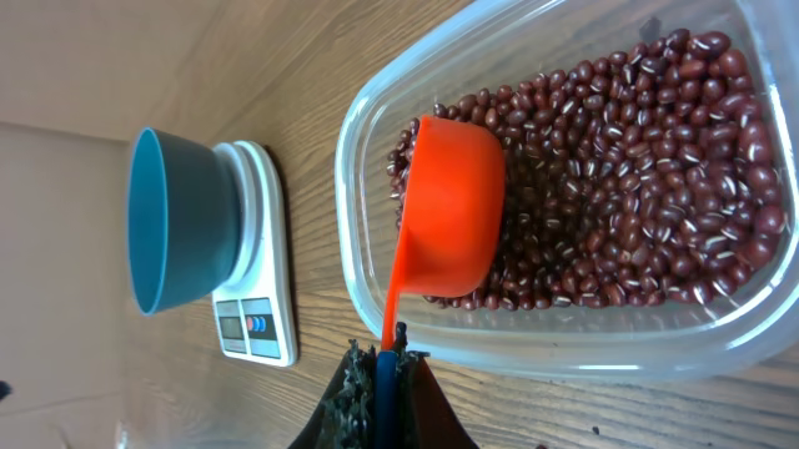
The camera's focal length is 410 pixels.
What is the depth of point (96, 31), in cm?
55.7
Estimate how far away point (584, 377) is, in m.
0.110
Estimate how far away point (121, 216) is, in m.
1.021
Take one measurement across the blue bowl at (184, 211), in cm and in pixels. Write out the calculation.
True span ≈ 13.7 cm
Edges: (184, 140), (184, 303)
Apparent span = 303 - 140 = 163 px
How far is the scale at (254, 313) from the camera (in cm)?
39.0
